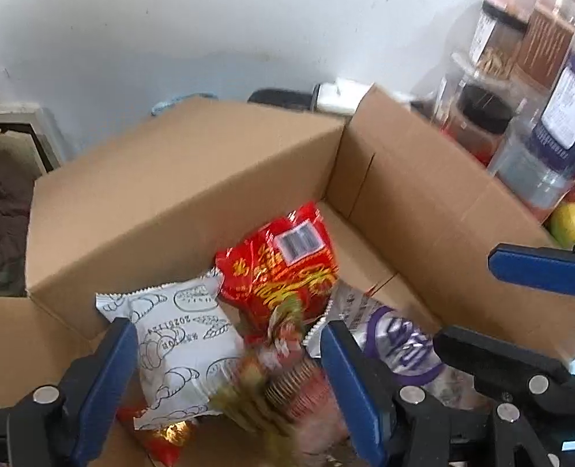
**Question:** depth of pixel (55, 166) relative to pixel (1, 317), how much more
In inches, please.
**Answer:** 20.8 inches

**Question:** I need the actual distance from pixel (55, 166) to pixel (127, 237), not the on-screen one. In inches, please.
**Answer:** 25.7 inches

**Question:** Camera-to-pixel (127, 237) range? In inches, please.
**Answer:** 7.0 inches

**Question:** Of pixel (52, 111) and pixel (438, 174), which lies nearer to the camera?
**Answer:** Pixel (438, 174)

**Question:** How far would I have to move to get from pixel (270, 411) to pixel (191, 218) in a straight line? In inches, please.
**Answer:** 4.6 inches

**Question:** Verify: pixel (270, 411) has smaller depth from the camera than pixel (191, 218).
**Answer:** Yes

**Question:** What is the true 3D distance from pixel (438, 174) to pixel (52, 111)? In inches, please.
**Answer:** 26.3 inches

